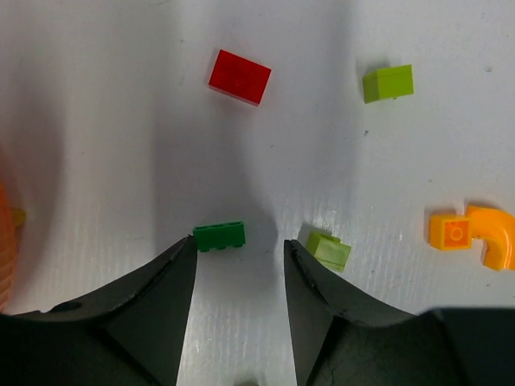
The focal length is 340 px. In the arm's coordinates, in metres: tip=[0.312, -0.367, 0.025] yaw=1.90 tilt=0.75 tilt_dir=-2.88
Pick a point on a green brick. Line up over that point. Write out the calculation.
Green brick: at (222, 235)
Going straight down, the gripper lands at: (238, 240)
Offset right in the picture ≈ -0.008 m
Offset up in the picture ≈ 0.002 m
Picture right, in the arm's axes = (cos(yaw), sin(yaw)) = (cos(1.90), sin(1.90)) = (-0.323, 0.946)
Picture up, in the arm's axes = (-sin(yaw), cos(yaw)) = (-0.946, -0.323)
Move = offset right × picture right + offset up × picture up = -0.008 × (-0.323, 0.946) + 0.002 × (-0.946, -0.323) = (0.001, -0.008) m
New position = tip + move = (0.312, -0.367) + (0.001, -0.008) = (0.313, -0.375) m
Length of the move = √(0.001² + (-0.008)²) = 0.008 m
Lined up before moving (within 0.02 m)? 0.008 < 0.02, so yes
